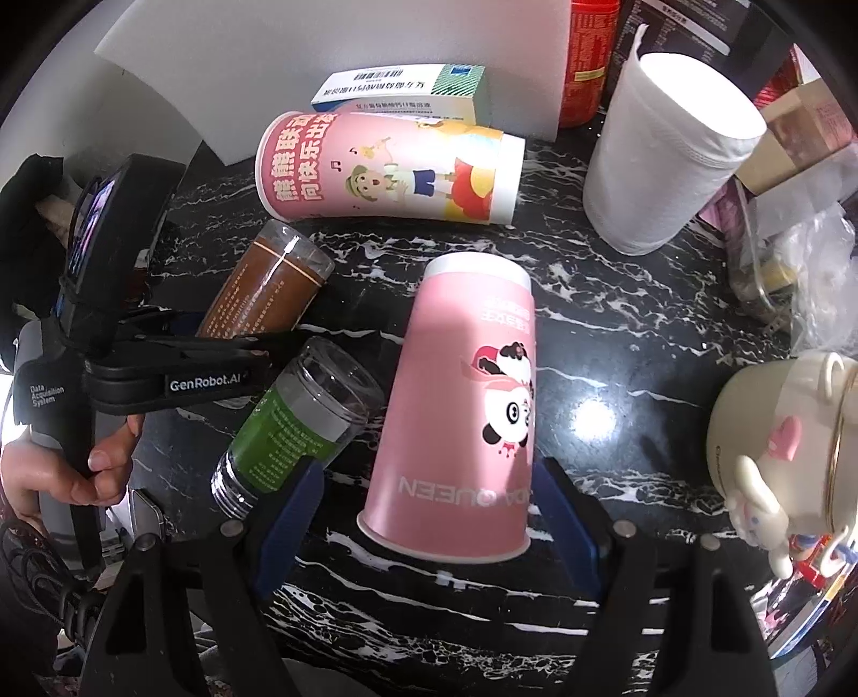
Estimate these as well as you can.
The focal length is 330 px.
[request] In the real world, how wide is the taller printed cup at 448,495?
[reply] 66 millimeters
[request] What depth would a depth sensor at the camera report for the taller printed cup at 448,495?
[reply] 122 millimeters
